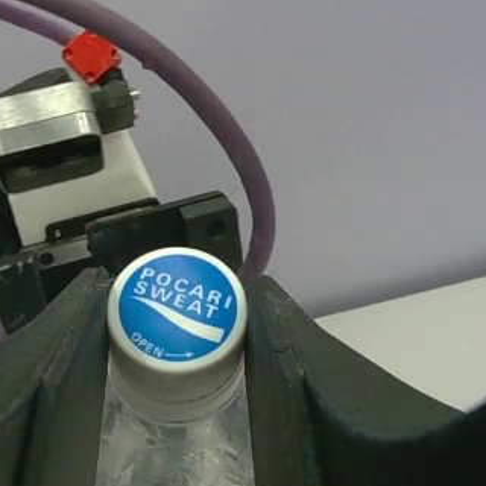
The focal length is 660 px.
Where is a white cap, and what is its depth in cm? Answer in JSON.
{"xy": [178, 310], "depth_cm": 13.0}
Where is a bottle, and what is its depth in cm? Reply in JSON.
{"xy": [173, 467], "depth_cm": 16.0}
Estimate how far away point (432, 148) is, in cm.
75.6
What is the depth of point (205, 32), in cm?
65.4
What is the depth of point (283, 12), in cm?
65.4
